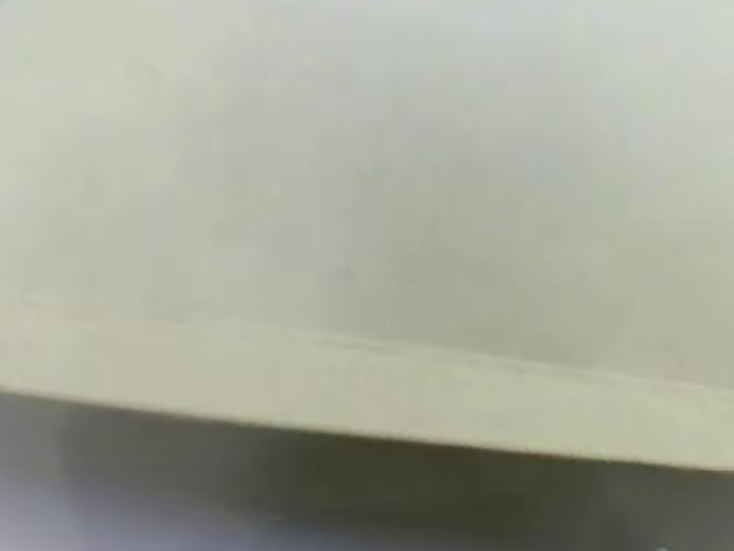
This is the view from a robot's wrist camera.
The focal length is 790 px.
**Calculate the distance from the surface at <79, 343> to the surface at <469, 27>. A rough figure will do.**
Estimated: 0.09 metres.

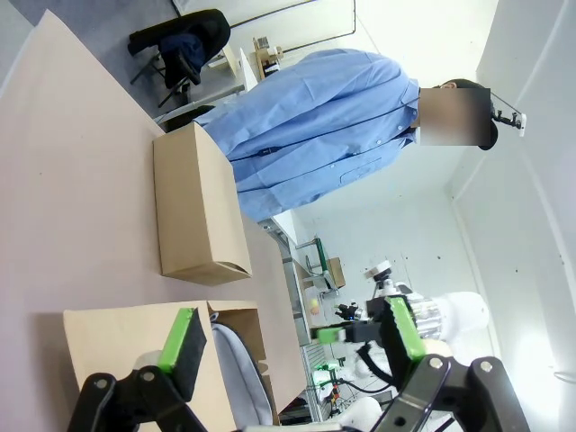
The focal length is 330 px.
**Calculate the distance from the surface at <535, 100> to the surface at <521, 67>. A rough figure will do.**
Estimated: 0.35 metres.

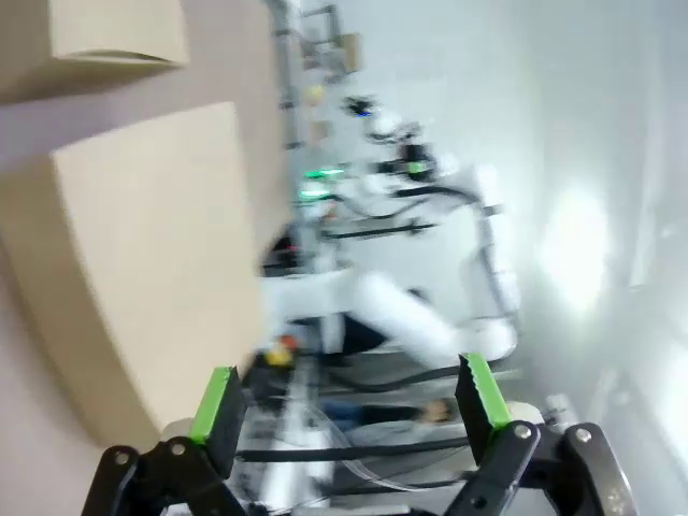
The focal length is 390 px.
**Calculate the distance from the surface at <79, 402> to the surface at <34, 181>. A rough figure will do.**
Estimated: 0.20 metres.

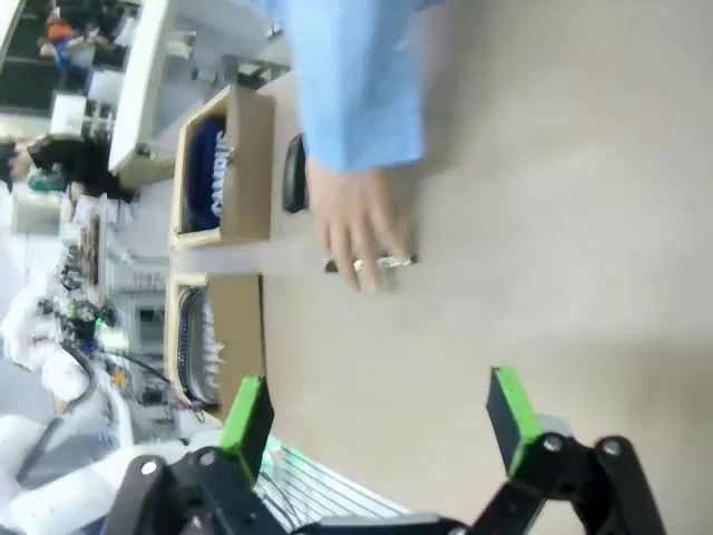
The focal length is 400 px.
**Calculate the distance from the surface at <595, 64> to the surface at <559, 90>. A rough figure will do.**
Estimated: 0.04 metres.

